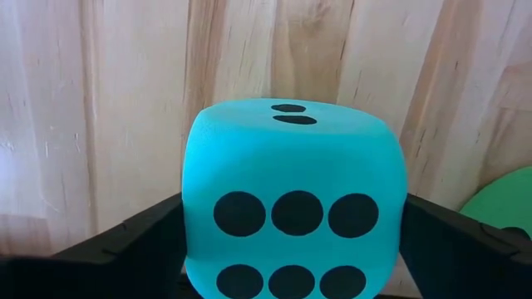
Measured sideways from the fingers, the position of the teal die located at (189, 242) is 3.6 cm to the left.
